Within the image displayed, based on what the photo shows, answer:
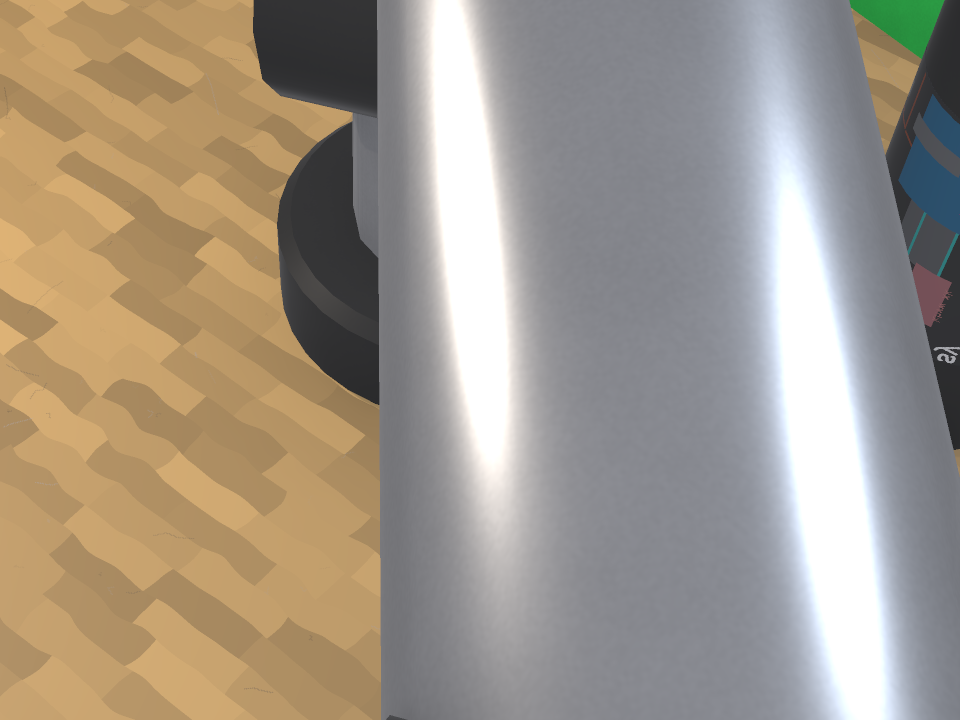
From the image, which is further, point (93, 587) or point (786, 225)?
point (93, 587)

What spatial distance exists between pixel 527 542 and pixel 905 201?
0.888 feet

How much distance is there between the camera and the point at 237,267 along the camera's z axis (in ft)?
1.50

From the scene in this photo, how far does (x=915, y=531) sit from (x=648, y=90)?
0.05 meters

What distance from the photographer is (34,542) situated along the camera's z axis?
1.280ft

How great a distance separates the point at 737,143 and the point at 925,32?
42.0 centimetres

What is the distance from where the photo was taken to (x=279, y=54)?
1.142 feet

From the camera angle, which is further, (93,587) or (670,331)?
(93,587)

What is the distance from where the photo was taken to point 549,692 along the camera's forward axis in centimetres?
12.4

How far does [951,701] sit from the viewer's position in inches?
4.98

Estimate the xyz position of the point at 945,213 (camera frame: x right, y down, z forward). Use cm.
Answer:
(11.6, -3.6, 36.4)

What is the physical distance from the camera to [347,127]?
1.471 feet

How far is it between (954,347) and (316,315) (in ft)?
0.57

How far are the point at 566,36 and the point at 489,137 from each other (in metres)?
0.01

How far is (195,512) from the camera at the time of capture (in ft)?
1.31

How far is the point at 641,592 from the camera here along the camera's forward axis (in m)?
0.13

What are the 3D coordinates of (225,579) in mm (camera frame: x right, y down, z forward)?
(-67, 58, 387)

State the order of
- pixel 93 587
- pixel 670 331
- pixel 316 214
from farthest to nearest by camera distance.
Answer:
pixel 316 214 > pixel 93 587 > pixel 670 331

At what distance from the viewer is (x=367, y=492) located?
0.41 metres

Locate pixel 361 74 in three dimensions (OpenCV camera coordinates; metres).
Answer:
(-0.028, -0.068, 0.346)

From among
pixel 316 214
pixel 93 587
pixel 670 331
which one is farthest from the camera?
pixel 316 214

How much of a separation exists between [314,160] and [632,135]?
0.978 ft
